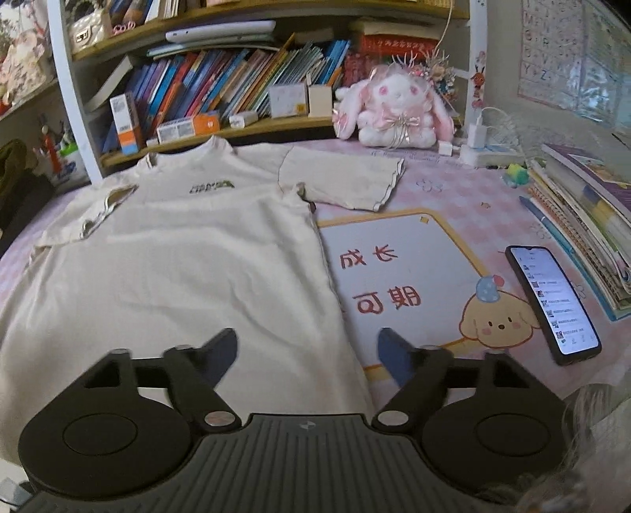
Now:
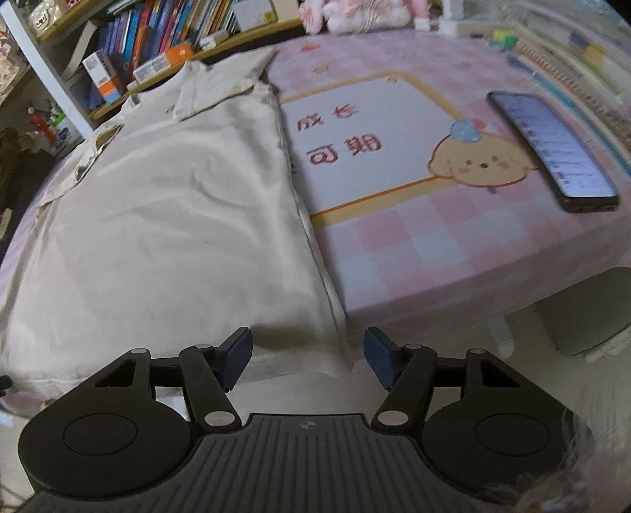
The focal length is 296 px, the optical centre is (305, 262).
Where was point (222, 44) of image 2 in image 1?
[250, 126]
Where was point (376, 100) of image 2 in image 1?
[412, 245]
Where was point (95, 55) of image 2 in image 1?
[124, 98]
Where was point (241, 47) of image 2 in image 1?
[270, 136]
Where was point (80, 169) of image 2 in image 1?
[88, 223]
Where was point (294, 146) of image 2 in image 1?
[340, 286]
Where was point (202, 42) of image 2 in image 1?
[232, 119]
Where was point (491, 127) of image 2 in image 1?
[508, 284]
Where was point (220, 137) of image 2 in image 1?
[261, 253]
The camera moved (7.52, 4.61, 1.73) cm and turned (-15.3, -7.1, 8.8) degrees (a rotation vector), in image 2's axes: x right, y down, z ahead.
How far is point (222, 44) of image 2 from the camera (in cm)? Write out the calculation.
In image 1: (250, 126)
Lens distortion: too large to triangulate
Depth by eye ≈ 49.6 cm
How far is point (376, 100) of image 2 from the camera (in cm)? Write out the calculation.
In image 1: (412, 245)
Lens distortion: too large to triangulate
Depth by eye ≈ 26.8 cm
